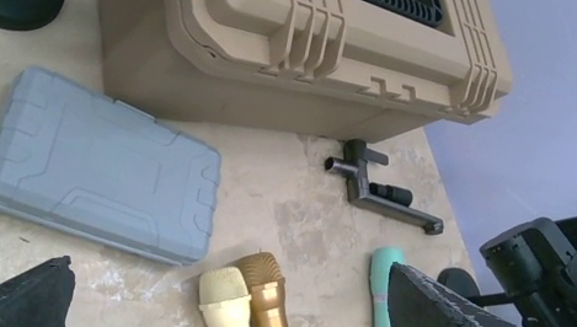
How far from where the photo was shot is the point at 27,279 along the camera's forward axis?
11.6 cm

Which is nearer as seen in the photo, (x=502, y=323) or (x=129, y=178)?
(x=502, y=323)

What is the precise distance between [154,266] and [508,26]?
25.15 inches

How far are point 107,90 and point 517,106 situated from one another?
61.4 cm

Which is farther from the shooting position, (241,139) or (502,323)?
(241,139)

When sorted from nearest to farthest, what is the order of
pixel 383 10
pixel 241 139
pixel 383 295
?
pixel 383 10 < pixel 241 139 < pixel 383 295

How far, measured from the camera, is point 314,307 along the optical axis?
1.975ft

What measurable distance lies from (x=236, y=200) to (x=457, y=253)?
1.431 feet

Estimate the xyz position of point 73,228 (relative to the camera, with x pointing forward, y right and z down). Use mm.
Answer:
(411, -173, 52)

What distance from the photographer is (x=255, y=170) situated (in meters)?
0.605

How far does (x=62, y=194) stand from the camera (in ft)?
1.294

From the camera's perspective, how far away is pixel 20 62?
0.455 m

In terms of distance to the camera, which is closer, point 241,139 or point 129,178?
point 129,178

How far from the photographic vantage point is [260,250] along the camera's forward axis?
0.575 metres

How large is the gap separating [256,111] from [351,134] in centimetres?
18.5

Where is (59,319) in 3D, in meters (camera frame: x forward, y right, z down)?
(0.133, -0.060, 0.041)

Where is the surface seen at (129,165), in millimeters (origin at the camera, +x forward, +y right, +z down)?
(443, -135, 2)

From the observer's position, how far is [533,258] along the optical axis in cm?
48.4

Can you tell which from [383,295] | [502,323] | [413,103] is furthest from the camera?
[383,295]

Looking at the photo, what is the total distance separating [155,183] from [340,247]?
291 mm

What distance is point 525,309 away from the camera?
0.495 m

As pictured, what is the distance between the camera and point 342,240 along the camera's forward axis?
2.205 ft

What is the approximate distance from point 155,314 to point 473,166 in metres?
0.600
